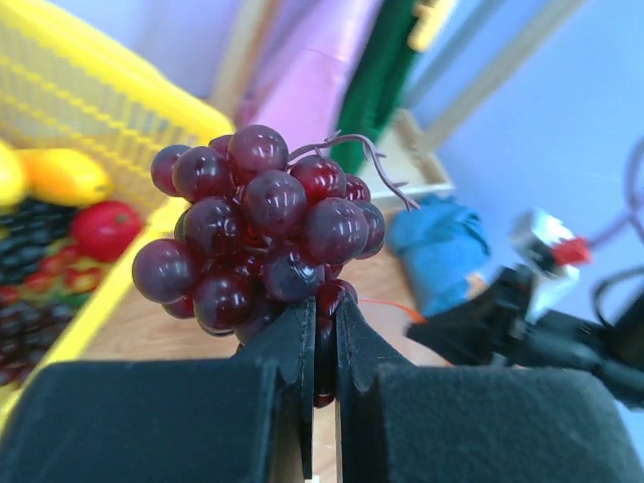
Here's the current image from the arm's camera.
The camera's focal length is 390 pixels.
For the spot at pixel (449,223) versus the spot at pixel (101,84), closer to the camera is the spot at pixel (101,84).
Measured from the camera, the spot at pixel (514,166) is 81.3 centimeters away.
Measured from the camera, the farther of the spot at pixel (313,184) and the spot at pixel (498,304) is the spot at pixel (498,304).
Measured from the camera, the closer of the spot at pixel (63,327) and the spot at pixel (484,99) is the spot at pixel (63,327).
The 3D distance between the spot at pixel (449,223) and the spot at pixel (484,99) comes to 26.3 centimeters.
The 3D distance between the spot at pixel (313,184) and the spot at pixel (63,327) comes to 40.6 centimeters.
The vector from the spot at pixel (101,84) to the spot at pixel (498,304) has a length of 43.3 centimeters.
